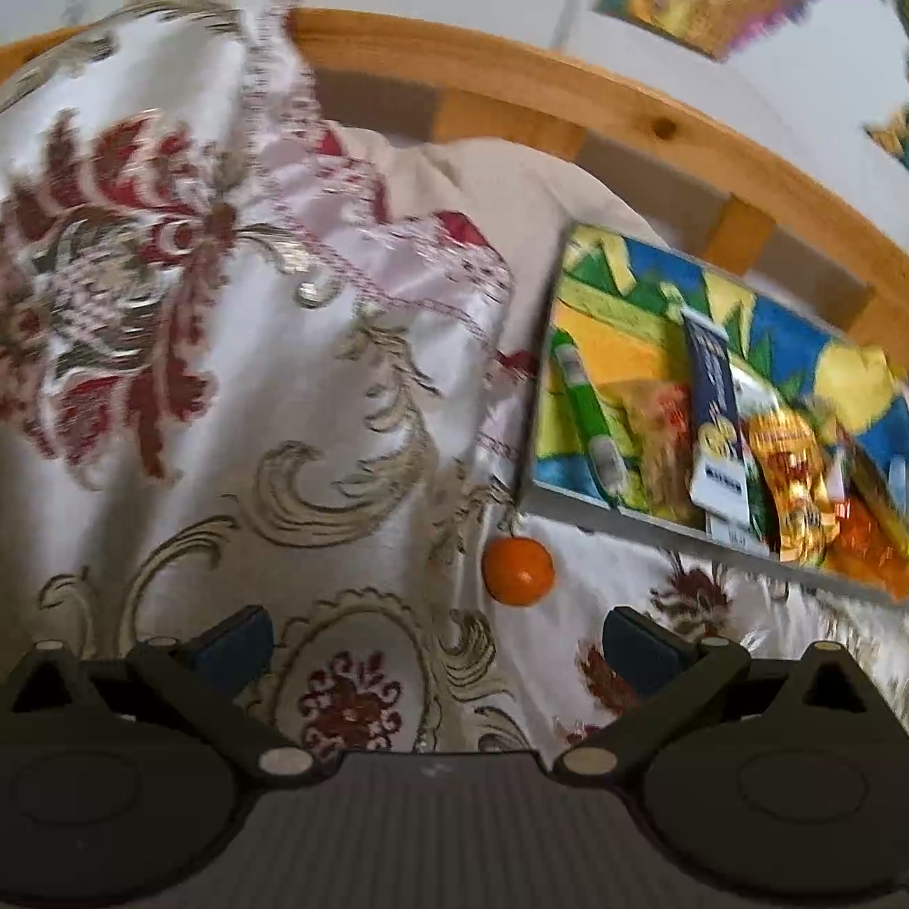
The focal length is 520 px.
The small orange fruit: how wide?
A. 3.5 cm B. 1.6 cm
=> A. 3.5 cm
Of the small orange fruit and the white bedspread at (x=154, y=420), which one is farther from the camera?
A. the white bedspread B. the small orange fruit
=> B. the small orange fruit
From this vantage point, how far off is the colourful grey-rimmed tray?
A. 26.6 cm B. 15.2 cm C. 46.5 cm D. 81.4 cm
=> A. 26.6 cm
